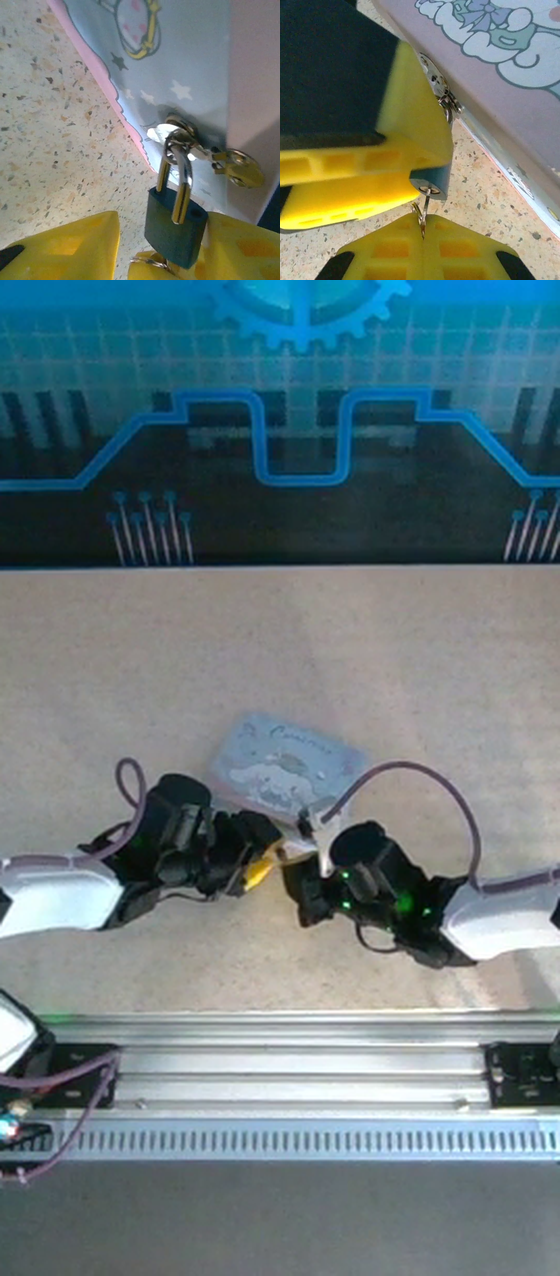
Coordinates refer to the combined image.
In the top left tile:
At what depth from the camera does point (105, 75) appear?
0.296ft

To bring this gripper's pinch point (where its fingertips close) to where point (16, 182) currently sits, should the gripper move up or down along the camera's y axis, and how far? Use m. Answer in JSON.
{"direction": "up", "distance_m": 0.018}

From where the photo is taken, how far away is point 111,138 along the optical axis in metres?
0.12

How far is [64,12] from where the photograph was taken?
7.3 centimetres

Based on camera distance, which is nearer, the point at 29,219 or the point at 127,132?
the point at 29,219

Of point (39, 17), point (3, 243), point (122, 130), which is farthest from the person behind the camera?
point (122, 130)

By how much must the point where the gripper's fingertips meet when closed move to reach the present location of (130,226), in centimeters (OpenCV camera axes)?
(-1.5, 3.2, 8.1)

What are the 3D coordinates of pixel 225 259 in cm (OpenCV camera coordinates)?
(2.4, 3.4, 6.1)

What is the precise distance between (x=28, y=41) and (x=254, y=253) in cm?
9.5

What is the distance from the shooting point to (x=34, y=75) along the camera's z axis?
0.248 feet

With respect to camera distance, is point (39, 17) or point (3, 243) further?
point (3, 243)

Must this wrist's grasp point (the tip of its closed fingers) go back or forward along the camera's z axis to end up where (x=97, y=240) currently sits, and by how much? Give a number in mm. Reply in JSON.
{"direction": "back", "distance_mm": 25}

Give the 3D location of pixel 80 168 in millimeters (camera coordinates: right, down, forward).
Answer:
(-28, 13, 109)

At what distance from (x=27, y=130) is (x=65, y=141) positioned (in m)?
0.02

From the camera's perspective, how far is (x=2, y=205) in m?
0.09

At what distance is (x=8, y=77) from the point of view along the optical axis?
70 millimetres

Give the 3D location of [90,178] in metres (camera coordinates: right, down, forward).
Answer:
(-0.025, 0.020, 0.117)

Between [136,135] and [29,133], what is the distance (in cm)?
5.4

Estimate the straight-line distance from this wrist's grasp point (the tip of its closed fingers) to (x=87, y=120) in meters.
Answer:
0.05

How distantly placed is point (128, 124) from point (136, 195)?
2.59 inches

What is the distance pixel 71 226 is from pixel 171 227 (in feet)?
0.12

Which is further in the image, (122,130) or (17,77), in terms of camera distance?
(122,130)

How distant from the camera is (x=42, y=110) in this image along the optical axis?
83mm

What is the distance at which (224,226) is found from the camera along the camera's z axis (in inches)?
2.93

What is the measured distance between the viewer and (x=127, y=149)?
130 mm

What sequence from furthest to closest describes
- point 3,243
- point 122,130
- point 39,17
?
point 122,130 → point 3,243 → point 39,17
